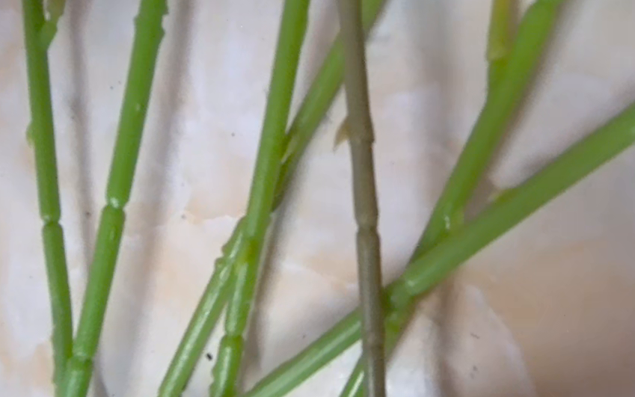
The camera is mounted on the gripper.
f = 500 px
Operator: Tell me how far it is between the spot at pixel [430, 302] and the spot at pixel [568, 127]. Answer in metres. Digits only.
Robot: 0.038
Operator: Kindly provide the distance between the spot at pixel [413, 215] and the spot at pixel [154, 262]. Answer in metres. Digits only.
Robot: 0.071
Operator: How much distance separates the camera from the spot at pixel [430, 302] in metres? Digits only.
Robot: 0.094
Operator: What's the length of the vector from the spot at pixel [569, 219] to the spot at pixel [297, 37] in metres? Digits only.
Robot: 0.061
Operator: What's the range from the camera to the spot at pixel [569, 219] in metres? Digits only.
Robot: 0.081
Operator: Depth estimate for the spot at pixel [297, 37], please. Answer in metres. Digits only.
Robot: 0.104
